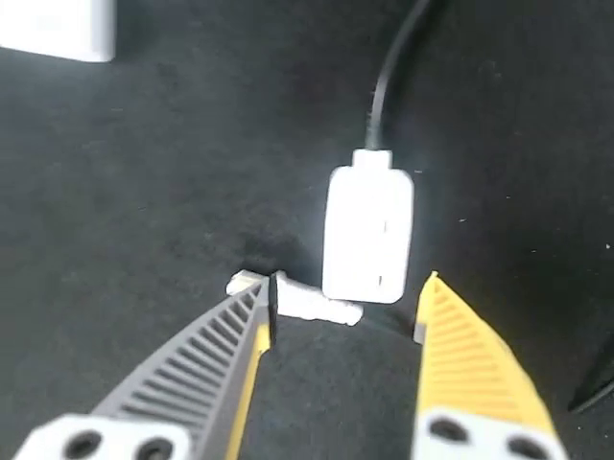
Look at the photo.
**Depth of the surface at x=50, y=275 from the viewer, in inches? Leave out the unit.**
7.8

**which is nearer, the surface at x=563, y=292 or the surface at x=426, y=49**
surface at x=426, y=49

**The surface at x=563, y=292 is how far from the surface at x=50, y=275, in inches? Leave out the unit.**
8.8

**How far into the scene is the surface at x=529, y=237, counting from the camera, in inches? Leave out the unit.**
7.0

**What is the distance between the camera and the surface at x=480, y=34, in inches? Leave out the unit.**
6.2

**Give me the range from the camera to the surface at x=333, y=158. (Unit: inches) Leave out the unit.**
6.8

**What is the distance between the camera and the surface at x=526, y=195, in inches? Leave out the unit.**
6.8

**how far away is the surface at x=480, y=34 from the surface at x=529, y=237
(Unit: inches) Leave out the unit.**
3.2

